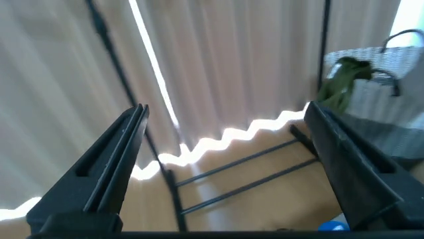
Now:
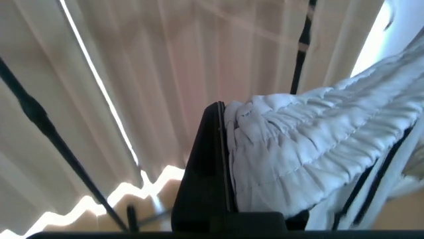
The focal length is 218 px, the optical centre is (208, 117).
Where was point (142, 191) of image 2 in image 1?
[179, 159]
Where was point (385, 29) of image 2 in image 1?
out of view
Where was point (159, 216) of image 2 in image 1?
[195, 180]
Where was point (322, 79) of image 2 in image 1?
[359, 41]
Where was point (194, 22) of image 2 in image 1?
out of view
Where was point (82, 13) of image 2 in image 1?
out of view
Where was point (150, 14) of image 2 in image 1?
out of view
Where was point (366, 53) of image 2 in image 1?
[406, 10]
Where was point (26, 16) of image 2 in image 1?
out of view
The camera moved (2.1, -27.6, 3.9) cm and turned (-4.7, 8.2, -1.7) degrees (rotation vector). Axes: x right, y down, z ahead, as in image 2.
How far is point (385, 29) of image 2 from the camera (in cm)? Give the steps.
Match in image 1: out of view, so can't triangulate
Estimated depth ≈ 105.3 cm
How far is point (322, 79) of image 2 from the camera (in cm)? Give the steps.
Match in image 1: (359, 41)
Lens distortion: small
With the camera's turn undone = (359, 41) rotated by (4.7, -8.2, 1.7) degrees = (323, 32)
Parallax in y = 32 - 79 = -47 px
Pixels from centre = 32 - 117 = -85 px
Depth = (focal length × move down - pixels from centre × move ahead) / parallax = (218 × (-27.6) - (-85) × 3.9) / (-47) = (-6016.8 - (-331.5)) / (-47) = -5685.3 / (-47) = 121.0 cm
